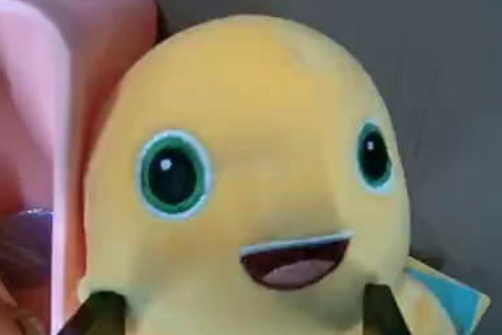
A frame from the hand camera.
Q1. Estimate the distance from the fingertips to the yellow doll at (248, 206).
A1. ~4 centimeters

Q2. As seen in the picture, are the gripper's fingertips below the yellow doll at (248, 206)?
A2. yes

